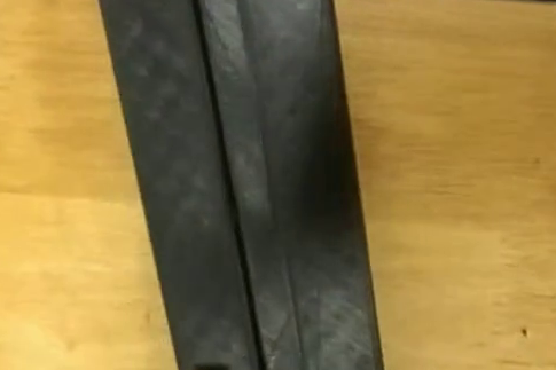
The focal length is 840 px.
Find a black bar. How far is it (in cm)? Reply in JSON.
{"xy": [151, 18], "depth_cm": 23.6}
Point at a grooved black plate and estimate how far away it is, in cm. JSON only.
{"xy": [233, 78], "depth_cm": 24.1}
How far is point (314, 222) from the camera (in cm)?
25.2
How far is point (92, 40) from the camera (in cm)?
25.1
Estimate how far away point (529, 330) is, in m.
0.272
